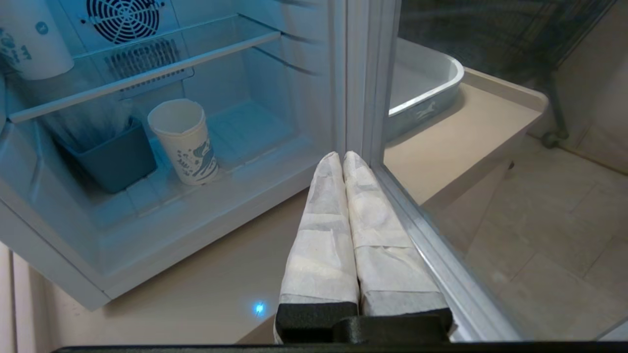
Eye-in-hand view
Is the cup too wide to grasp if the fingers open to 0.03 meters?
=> Yep
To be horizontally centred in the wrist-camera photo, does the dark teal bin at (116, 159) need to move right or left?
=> right
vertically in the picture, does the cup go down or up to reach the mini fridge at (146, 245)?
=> down
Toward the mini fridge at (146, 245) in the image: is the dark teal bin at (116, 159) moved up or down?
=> down
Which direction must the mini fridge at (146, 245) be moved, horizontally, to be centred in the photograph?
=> right
